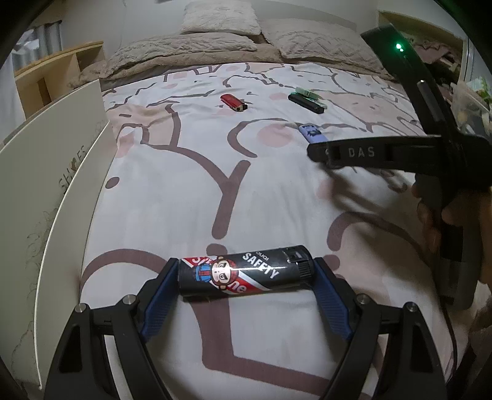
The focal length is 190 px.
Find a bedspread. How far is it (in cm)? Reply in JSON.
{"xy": [202, 178], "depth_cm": 16.8}
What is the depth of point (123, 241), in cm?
12.8
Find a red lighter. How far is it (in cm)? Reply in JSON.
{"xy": [233, 102], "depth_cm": 28.3}
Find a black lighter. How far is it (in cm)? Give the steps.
Pixel: (248, 272)
Edges: (243, 252), (248, 294)
Size in pixels = √((248 − 243)² + (294 − 252)²) = 42 px
Physical size ≈ 2.4 cm
Distance = focal length × physical size / size in pixels = 190 × 2.4 / 42 = 10.9 cm
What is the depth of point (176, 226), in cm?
13.6
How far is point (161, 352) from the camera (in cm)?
7.8
